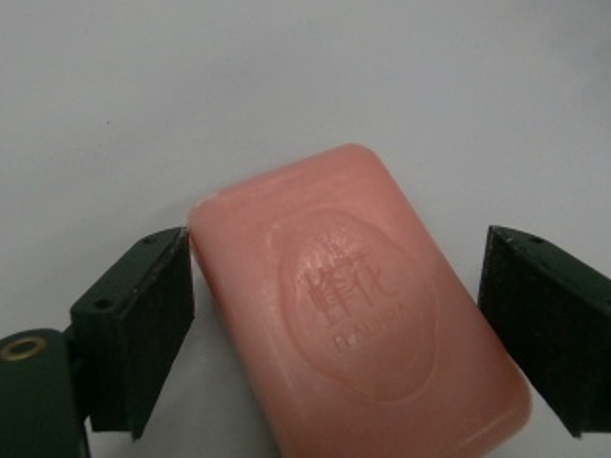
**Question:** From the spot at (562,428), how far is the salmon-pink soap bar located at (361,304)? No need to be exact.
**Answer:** 69 mm

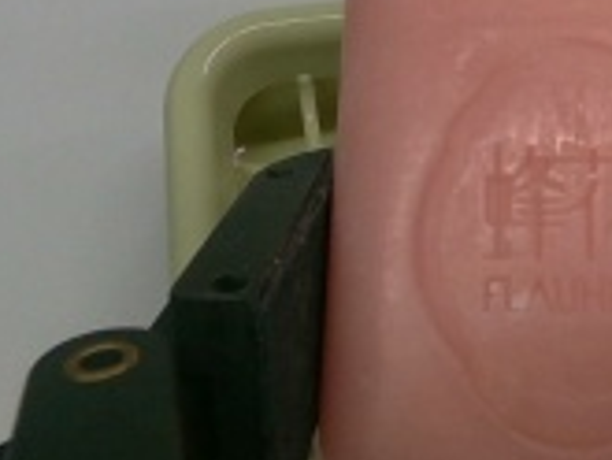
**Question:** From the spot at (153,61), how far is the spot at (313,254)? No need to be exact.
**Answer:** 117 mm

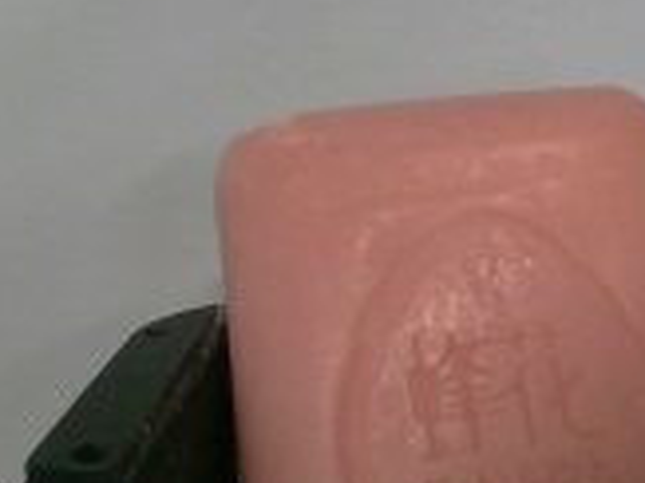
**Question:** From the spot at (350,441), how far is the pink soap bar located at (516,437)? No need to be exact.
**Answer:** 15 mm

